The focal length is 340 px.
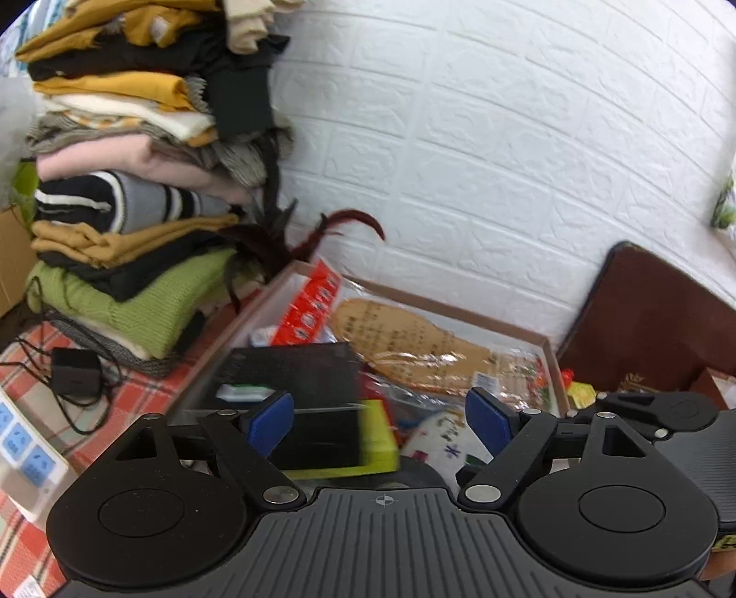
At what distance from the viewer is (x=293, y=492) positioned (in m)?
0.060

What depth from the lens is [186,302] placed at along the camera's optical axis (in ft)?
0.961

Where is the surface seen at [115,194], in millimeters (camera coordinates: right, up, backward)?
(-248, 109, -233)

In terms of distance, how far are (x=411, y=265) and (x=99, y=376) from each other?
0.434m

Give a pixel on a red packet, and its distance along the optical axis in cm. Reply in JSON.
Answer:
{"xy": [308, 304], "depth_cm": 28.3}

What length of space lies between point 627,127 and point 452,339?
380 millimetres

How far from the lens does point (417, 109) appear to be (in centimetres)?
37.0

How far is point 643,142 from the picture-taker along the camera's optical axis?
32.8 cm

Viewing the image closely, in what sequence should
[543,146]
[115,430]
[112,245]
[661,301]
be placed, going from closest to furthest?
[112,245], [115,430], [543,146], [661,301]

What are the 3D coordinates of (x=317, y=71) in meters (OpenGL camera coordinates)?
(-0.082, 0.306, -0.354)

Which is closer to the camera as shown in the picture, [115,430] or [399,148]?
[115,430]

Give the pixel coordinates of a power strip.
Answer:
(23,451)

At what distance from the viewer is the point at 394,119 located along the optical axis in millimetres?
380

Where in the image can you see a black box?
(308, 387)

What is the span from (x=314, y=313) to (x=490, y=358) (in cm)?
16.8

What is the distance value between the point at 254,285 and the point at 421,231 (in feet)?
0.756

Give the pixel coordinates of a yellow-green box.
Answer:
[375,442]

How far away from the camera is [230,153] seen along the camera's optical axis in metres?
0.303

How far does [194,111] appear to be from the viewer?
24.1 cm

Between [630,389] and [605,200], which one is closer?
[605,200]

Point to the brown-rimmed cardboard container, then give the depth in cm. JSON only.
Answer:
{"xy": [550, 368], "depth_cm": 32.8}

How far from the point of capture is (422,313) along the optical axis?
0.371 m
